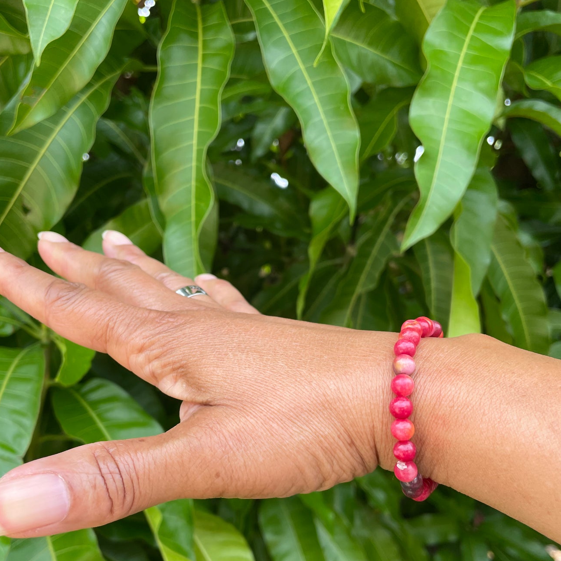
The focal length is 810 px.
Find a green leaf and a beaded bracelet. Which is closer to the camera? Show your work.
Green leaf: at (187, 127), depth ≈ 37.5 cm
Beaded bracelet: at (406, 406), depth ≈ 29.6 cm
Depths: 29.6 < 37.5
Closer: beaded bracelet
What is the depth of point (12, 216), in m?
0.372
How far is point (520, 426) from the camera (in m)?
0.275
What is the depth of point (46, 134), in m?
0.376
